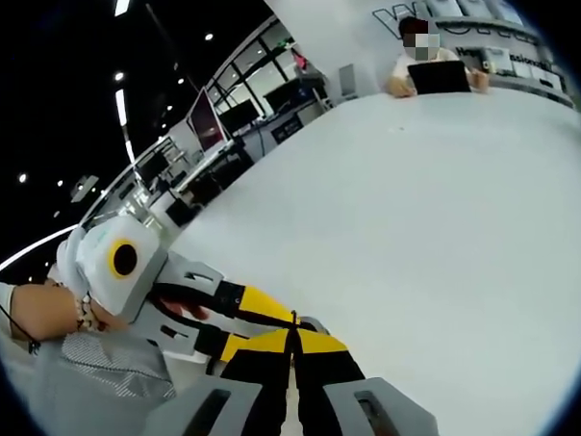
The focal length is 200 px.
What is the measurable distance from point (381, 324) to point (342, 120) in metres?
0.669

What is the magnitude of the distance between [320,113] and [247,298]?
247.6 centimetres

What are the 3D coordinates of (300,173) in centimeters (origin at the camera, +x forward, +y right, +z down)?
(42.2, 2.1, -9.3)

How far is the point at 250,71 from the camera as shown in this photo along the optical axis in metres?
3.057

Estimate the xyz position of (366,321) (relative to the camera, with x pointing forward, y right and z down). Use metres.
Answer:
(0.135, 0.058, 0.080)

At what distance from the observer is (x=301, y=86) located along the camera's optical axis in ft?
6.851

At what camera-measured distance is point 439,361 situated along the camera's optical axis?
81 mm

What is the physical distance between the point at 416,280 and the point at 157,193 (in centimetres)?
382.2

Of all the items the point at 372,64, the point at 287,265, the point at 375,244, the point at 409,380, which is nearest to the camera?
the point at 409,380

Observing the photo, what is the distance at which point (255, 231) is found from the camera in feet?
1.074

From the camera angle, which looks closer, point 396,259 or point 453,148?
point 396,259

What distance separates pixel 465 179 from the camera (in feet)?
0.593

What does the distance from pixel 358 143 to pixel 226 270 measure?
0.363 meters

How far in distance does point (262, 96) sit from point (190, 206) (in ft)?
7.881

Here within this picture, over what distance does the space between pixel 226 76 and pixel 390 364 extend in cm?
458.6

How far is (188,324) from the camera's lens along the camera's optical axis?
124 millimetres

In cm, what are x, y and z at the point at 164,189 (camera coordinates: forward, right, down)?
(304.1, -220.1, -53.0)

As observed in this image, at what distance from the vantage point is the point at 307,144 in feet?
1.890

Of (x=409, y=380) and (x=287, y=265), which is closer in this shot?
(x=409, y=380)

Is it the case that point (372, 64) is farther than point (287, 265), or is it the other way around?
point (372, 64)

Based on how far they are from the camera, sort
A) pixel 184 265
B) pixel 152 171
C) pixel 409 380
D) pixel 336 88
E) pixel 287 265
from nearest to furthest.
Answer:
pixel 409 380 → pixel 184 265 → pixel 287 265 → pixel 336 88 → pixel 152 171

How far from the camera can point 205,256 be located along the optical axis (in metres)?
0.353

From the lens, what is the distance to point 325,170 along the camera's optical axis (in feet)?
1.228
